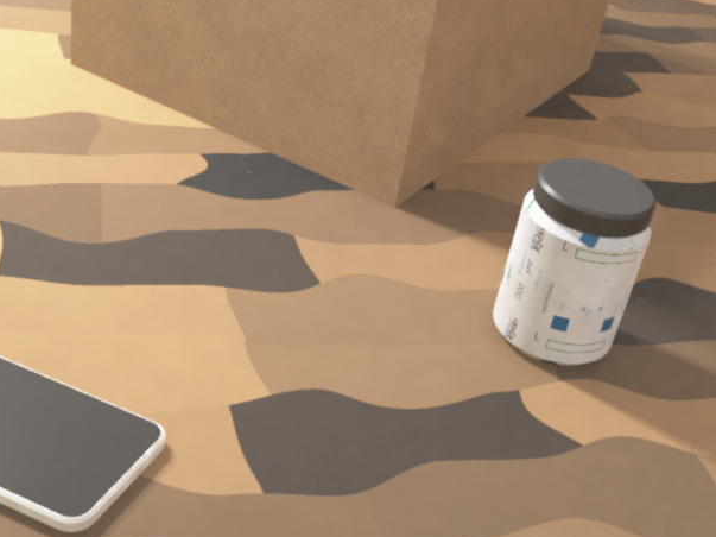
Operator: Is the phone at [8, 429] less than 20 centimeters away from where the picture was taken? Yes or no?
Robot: no
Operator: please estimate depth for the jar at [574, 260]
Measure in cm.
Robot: 55.7
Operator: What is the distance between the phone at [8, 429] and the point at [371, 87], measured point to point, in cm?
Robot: 33.8
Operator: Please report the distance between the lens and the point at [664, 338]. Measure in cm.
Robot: 64.3
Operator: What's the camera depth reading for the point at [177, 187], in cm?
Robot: 70.2
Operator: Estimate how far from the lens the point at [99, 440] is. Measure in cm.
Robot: 48.1
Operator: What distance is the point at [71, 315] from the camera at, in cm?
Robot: 56.8
